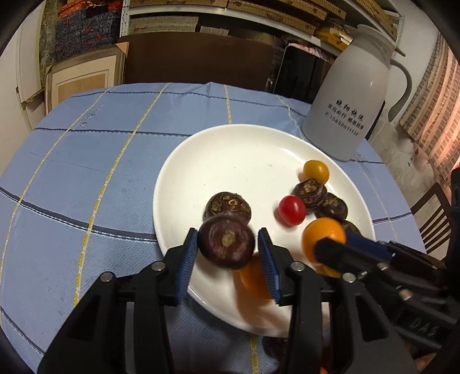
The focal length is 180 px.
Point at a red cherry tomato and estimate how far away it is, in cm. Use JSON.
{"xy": [292, 210], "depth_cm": 16.6}
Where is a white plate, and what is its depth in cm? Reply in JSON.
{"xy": [230, 150], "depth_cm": 22.7}
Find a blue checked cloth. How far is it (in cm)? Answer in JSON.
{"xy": [86, 161], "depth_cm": 18.6}
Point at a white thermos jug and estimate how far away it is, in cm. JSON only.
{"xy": [354, 95], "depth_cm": 22.2}
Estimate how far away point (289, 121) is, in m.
0.367
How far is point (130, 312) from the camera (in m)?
0.101
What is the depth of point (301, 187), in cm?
19.4
